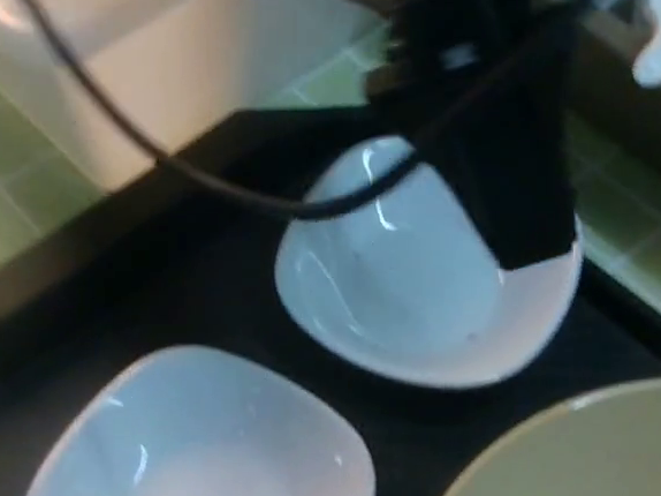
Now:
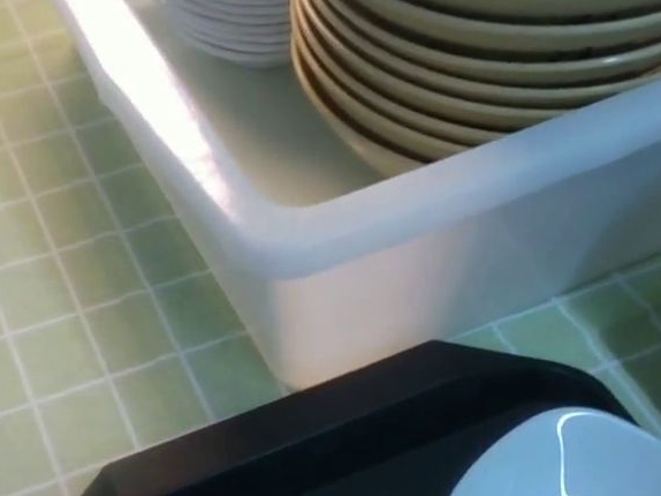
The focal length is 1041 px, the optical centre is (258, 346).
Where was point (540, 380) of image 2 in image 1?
[349, 125]
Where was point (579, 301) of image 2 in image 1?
[369, 46]
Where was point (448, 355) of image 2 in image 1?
[257, 122]
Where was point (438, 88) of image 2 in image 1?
out of view
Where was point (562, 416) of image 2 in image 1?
[365, 150]
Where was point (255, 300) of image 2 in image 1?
[51, 105]
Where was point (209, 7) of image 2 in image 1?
out of view
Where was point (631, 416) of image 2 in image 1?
hidden
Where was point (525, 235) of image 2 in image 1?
out of view
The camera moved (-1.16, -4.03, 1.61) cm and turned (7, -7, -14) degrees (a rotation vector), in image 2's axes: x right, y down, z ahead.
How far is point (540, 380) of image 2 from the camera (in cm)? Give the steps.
In image 1: (349, 125)
Lens distortion: small
Corrected for the turn = (349, 125) rotated by (-7, 7, 14) degrees = (511, 295)
Disparity in y = 295 - 380 = -85 px
Pixels from centre = 295 - 346 = -51 px
Depth = (focal length × move down - pixels from centre × move ahead) / disparity = (1041 × (-4.03) - (-51) × 1.61) / (-85) = (-4195.23 - (-82.11)) / (-85) = -4113.12 / (-85) = 48.4 cm
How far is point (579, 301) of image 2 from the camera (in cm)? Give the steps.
In image 1: (369, 46)
Lens distortion: small
Corrected for the turn = (369, 46) rotated by (-7, 7, 14) degrees = (549, 224)
Disparity in y = 224 - 301 = -77 px
Pixels from centre = 224 - 346 = -122 px
Depth = (focal length × move down - pixels from centre × move ahead) / disparity = (1041 × (-4.03) - (-122) × 1.61) / (-77) = (-4195.23 - (-196.42)) / (-77) = -3998.81 / (-77) = 51.9 cm
